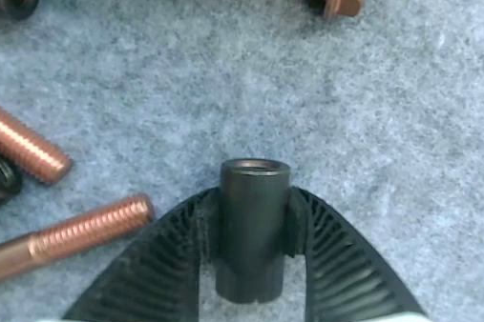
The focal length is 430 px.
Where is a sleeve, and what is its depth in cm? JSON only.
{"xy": [254, 179], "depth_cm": 11.1}
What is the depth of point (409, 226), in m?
0.15
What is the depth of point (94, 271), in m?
0.14
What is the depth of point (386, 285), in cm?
9.0
